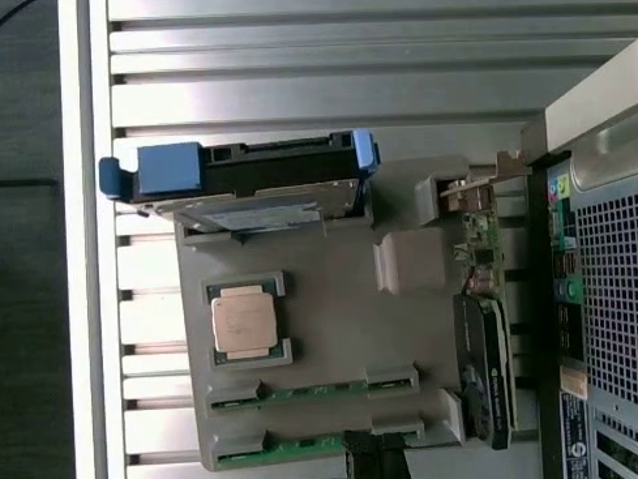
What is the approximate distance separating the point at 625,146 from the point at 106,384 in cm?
37.5

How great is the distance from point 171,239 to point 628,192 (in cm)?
30.0

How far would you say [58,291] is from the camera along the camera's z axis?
1250 millimetres

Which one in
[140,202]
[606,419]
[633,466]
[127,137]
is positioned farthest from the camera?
[127,137]

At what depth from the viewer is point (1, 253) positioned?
1.267 meters

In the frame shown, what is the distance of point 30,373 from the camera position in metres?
1.241

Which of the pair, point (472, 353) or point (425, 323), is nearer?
point (472, 353)

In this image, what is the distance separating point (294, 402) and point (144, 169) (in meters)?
0.211

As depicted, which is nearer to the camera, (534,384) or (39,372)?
(534,384)

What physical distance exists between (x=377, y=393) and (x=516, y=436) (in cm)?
11.4

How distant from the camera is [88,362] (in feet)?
1.246

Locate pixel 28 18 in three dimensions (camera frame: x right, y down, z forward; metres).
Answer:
(-0.714, -0.542, 1.318)

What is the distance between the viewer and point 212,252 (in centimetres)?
37.5

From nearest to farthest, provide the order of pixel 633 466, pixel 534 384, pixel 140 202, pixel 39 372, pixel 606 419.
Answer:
pixel 140 202 < pixel 633 466 < pixel 606 419 < pixel 534 384 < pixel 39 372

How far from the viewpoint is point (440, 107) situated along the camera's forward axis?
15.14 inches

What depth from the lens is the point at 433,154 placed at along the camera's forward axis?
0.380 metres

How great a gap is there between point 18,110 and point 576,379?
1.383 meters

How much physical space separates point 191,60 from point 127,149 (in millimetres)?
82

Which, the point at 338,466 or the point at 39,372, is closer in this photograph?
the point at 338,466

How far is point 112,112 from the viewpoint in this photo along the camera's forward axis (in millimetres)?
392

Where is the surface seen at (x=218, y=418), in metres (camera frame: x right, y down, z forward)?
(-0.072, 0.128, 0.368)

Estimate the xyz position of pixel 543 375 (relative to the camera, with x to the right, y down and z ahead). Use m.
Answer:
(0.163, 0.098, 0.358)

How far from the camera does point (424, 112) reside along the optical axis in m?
0.385
